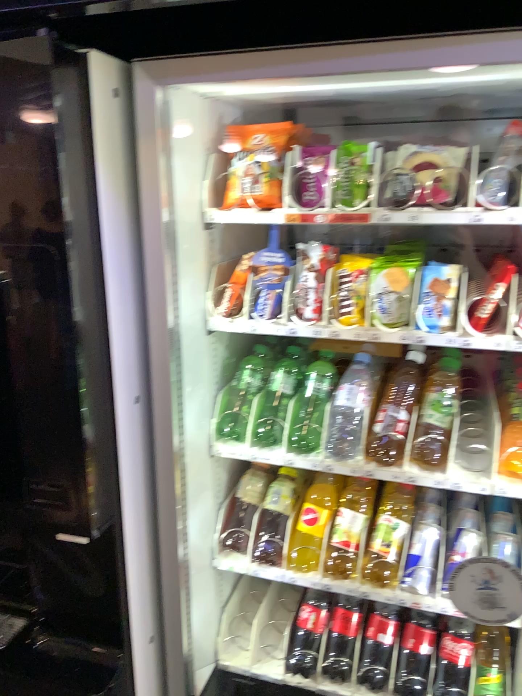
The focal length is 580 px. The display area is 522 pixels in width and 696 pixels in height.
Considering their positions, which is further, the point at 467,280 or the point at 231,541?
the point at 231,541

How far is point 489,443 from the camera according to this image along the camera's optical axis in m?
1.16

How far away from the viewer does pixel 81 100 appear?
2.79 feet

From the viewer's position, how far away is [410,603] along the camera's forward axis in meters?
1.19

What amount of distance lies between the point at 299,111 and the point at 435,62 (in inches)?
16.5

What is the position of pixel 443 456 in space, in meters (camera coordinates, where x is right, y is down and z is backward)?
(0.44, 0.28, -1.38)

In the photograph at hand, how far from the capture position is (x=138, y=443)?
1.11 metres

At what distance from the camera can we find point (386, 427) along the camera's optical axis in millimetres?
1157

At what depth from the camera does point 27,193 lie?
853 mm

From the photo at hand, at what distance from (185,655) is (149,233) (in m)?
0.85

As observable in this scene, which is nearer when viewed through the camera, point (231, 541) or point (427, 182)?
point (427, 182)

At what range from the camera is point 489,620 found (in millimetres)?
969

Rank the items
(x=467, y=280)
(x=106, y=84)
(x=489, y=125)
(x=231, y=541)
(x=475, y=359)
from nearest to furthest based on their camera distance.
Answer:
1. (x=106, y=84)
2. (x=467, y=280)
3. (x=489, y=125)
4. (x=231, y=541)
5. (x=475, y=359)

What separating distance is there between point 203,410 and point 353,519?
0.39 metres

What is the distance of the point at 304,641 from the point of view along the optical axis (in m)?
1.38

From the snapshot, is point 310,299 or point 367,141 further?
point 367,141

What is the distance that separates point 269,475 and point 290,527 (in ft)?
0.46

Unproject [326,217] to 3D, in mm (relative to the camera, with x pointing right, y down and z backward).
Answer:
(121, -225, -1062)

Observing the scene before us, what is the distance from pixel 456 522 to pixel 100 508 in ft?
2.49

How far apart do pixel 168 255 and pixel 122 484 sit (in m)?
0.43

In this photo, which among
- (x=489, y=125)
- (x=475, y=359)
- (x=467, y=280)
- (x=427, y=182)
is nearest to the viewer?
(x=427, y=182)

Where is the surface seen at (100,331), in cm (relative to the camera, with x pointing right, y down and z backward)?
(-26, -1, -94)

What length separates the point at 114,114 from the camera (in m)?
0.93
